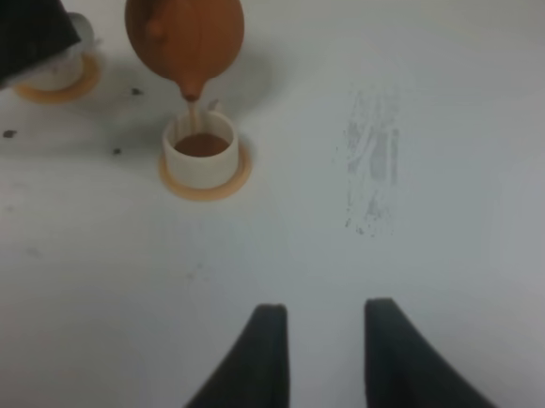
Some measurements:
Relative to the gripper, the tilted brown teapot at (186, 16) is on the left.
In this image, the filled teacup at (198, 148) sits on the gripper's left.
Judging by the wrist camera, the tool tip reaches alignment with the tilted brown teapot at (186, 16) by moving up.
